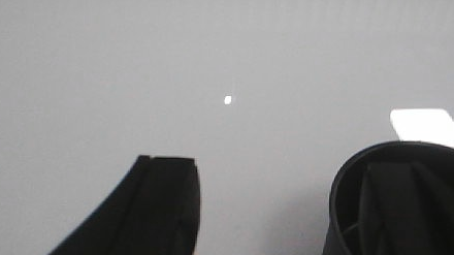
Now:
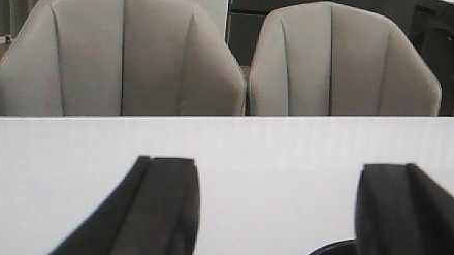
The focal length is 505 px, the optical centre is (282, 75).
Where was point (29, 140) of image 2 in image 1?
[81, 4]
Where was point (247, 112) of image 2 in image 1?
out of view
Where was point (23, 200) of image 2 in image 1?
[79, 67]
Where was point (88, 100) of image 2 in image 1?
out of view
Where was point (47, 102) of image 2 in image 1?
out of view
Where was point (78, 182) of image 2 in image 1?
[130, 50]
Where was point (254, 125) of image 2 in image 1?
out of view
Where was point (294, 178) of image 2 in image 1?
[343, 56]
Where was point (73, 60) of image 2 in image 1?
out of view
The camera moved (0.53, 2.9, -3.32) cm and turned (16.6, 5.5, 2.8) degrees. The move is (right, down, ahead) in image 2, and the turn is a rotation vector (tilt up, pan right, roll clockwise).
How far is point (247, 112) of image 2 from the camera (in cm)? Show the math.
Same point in image 1: out of view, so can't triangulate
Depth ≈ 112.6 cm
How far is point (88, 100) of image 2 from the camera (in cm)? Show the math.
Same point in image 1: out of view, so can't triangulate
Depth ≈ 108.0 cm
